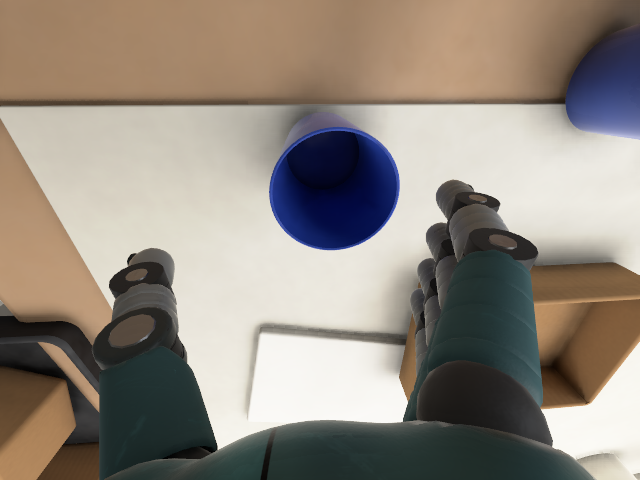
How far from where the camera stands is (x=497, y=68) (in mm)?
242

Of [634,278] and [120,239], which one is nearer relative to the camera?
[120,239]

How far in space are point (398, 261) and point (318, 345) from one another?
176 mm

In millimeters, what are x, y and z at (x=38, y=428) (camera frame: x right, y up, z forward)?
(-424, -284, 402)

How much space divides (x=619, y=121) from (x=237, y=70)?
0.32 metres

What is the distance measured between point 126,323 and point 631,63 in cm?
35.2

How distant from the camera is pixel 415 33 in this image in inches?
8.84

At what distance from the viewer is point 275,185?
18.2 cm

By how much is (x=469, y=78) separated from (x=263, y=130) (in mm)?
196

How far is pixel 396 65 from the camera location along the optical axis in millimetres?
236

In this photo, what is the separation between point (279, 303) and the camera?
14.59 inches

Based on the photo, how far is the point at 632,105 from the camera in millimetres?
200

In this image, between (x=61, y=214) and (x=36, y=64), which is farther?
(x=61, y=214)

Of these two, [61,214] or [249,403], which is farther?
[249,403]

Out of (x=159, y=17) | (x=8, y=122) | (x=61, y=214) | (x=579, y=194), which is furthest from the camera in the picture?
(x=579, y=194)

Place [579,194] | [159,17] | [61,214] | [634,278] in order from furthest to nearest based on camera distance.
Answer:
1. [634,278]
2. [579,194]
3. [61,214]
4. [159,17]

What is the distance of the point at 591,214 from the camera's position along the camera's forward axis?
1.069 ft

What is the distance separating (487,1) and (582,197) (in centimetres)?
24.3

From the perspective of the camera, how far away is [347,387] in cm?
46.9

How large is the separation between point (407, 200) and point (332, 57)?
15.9cm

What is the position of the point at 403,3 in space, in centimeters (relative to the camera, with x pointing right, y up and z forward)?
(6.7, 18.9, 21.4)

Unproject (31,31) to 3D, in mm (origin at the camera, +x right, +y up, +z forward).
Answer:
(-224, 162, 208)

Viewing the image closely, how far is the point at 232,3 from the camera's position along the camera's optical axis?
20.7 cm
